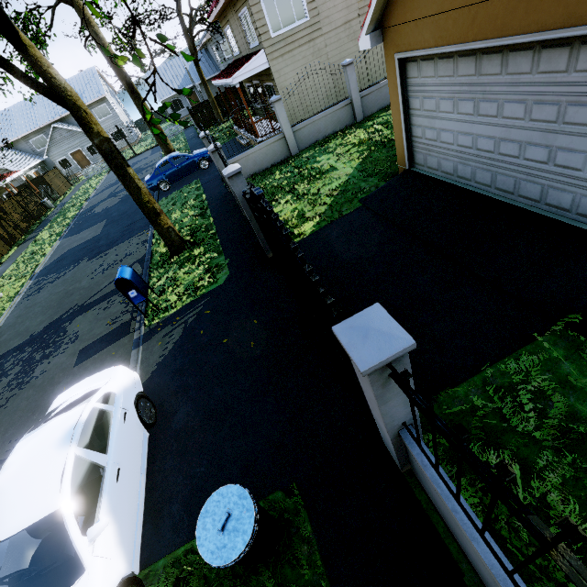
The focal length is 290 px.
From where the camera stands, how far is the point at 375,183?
8773 mm

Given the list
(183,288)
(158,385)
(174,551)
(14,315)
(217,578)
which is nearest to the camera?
(217,578)

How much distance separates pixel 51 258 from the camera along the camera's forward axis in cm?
1645

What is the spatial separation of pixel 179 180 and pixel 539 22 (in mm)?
17563

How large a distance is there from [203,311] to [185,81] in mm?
45964

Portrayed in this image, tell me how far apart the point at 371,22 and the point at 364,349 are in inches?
292

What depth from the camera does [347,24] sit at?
563 inches

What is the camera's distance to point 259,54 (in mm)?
13836

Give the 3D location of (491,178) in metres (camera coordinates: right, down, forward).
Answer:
(3.88, -2.26, 5.76)

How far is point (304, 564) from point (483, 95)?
7395mm

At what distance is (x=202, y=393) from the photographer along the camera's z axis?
18.5 ft

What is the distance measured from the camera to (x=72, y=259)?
14891 mm

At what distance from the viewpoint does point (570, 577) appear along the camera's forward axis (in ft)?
3.49

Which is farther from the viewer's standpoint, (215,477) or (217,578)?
(215,477)

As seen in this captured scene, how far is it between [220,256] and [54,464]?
644cm

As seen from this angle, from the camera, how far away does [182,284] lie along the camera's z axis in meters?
8.80

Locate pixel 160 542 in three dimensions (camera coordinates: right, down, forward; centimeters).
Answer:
(-184, 345, 407)

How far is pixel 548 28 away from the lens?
3.74m

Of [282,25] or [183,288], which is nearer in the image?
[183,288]

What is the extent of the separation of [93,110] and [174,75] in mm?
11787

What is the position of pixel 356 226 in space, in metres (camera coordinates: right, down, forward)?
(1.62, -1.74, 7.57)

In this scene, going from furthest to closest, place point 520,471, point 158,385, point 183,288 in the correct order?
point 183,288 → point 158,385 → point 520,471

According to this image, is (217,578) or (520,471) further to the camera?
(217,578)
